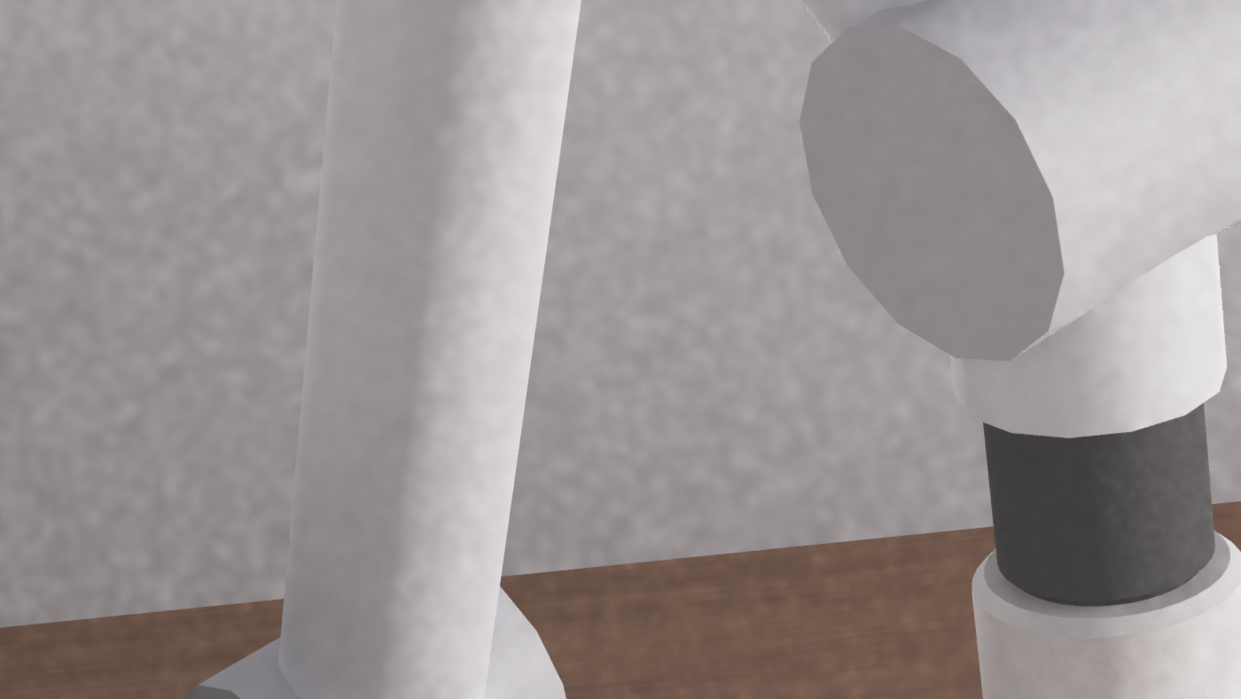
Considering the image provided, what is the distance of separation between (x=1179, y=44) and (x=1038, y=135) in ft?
0.161

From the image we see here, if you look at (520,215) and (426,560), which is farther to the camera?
(426,560)

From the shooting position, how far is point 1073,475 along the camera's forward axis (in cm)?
110.4

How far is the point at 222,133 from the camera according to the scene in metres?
1.675

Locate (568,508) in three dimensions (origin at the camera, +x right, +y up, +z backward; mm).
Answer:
(-21, -63, -1803)

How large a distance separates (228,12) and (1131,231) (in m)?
0.650

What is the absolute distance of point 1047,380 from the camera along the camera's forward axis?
42.89 inches

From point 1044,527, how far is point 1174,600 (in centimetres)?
3.8

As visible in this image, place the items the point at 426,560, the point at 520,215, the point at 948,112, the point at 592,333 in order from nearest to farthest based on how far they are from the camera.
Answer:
the point at 948,112 → the point at 520,215 → the point at 426,560 → the point at 592,333

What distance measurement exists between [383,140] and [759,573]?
60.9 cm

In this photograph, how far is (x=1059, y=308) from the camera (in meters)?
1.055

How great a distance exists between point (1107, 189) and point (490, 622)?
410mm

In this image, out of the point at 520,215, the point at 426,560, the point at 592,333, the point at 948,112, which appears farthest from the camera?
the point at 592,333

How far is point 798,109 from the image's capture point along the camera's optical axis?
5.585ft

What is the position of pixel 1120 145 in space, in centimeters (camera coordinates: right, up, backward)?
(11.6, 4.7, -104.9)

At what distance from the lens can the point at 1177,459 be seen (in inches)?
43.65

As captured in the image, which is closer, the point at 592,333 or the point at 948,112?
the point at 948,112

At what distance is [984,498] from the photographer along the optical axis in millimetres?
1828

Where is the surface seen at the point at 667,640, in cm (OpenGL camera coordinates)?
(1.8, -11.5, -178.6)

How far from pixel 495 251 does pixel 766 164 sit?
0.457 meters

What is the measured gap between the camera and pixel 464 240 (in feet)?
4.138

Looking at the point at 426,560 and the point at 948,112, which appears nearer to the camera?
the point at 948,112

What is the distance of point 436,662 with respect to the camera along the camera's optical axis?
1.393m
